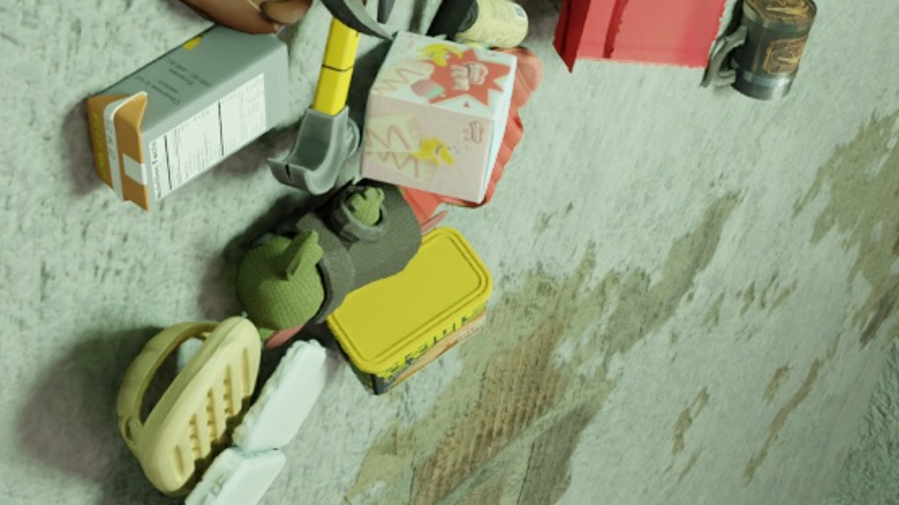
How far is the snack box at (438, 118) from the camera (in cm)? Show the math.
Edge pixels: (455, 42), (421, 191)
Physical size ≈ 11.3 cm
Size in pixels = sqrt((455 - 421)^2 + (191 - 42)^2) = 153 px
Focal length ≈ 1490 px
Distance from the camera = focal length * physical size / size in pixels = 1490 * 11.3 / 153 = 110.0 cm
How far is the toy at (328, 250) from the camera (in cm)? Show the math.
Edge pixels: (242, 312), (409, 205)
Physical size ≈ 14.7 cm
Size in pixels = sqrt((409 - 242)^2 + (312 - 205)^2) = 198 px
Distance from the camera = focal length * physical size / size in pixels = 1490 * 14.7 / 198 = 110.6 cm
